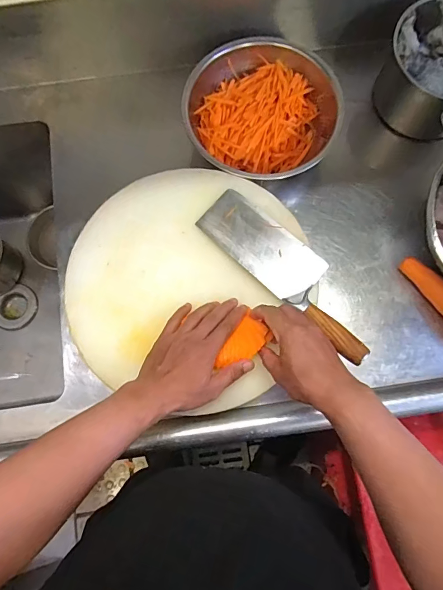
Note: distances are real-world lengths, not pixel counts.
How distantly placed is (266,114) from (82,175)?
0.343m

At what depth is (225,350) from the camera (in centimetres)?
53.5

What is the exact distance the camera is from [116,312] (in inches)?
22.28

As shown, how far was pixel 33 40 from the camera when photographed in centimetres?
66.3

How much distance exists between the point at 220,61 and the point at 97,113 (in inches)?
9.33

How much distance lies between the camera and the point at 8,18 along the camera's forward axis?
24.02 inches

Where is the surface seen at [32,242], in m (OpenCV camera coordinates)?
(-0.458, -0.128, 0.962)

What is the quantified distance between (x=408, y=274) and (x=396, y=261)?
33 mm

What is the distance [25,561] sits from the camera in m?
0.346

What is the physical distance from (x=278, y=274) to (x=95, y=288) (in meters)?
0.261

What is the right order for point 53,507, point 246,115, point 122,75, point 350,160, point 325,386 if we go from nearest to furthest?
point 53,507 < point 325,386 < point 246,115 < point 122,75 < point 350,160

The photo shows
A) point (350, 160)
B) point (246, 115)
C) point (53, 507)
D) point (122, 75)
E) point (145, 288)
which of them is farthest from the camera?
point (350, 160)

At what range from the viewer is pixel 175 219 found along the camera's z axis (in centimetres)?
59.3

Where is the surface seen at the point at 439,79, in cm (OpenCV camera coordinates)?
(31.8, -31.4, 57.9)

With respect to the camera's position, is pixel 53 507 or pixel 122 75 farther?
pixel 122 75

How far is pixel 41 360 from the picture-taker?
0.966m

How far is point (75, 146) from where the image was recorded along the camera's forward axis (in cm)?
70.7

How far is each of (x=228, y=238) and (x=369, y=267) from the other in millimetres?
249

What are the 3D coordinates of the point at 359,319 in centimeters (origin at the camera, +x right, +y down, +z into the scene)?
(22.2, 3.9, 63.7)

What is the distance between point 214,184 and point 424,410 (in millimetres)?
456

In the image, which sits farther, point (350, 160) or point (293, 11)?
point (350, 160)

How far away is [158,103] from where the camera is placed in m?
0.740
